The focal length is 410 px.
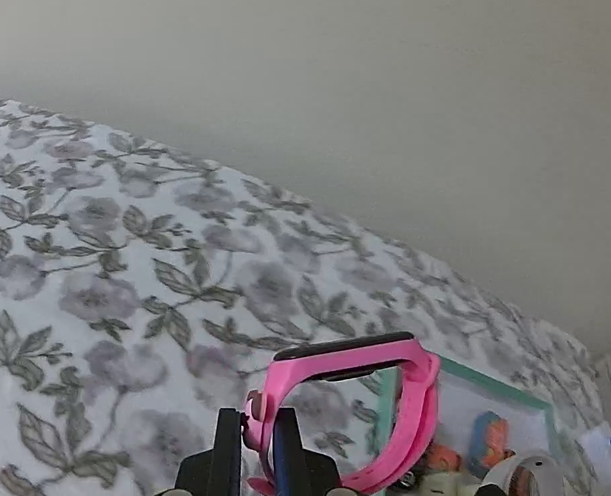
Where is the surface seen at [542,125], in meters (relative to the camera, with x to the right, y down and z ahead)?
(0.321, -0.176, 0.474)

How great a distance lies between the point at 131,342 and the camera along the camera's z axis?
0.314 m

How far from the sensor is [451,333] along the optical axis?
47.2 cm

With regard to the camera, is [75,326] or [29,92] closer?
[75,326]

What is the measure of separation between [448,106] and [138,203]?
0.404 metres

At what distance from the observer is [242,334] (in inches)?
14.30

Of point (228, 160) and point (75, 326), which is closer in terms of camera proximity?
point (75, 326)

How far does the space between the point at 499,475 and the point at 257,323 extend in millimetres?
261

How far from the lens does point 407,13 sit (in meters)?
0.446

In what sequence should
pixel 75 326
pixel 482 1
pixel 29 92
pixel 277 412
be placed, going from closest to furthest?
pixel 277 412 < pixel 75 326 < pixel 482 1 < pixel 29 92

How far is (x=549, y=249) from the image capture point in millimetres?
556

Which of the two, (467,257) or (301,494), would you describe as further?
(467,257)

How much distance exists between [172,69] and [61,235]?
0.294m

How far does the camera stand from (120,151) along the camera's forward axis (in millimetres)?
521

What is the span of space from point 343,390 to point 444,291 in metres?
0.242

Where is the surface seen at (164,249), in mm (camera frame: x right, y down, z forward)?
(-146, -1, 410)

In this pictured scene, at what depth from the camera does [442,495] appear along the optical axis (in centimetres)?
26.3

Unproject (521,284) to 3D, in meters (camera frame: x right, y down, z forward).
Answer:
(0.347, 0.045, 0.592)

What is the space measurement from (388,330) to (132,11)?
548mm

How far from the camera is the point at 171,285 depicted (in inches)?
14.80

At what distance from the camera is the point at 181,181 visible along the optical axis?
0.505 meters

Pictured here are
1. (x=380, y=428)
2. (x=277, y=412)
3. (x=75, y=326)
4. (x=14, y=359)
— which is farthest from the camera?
(x=380, y=428)

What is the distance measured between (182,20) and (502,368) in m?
0.618
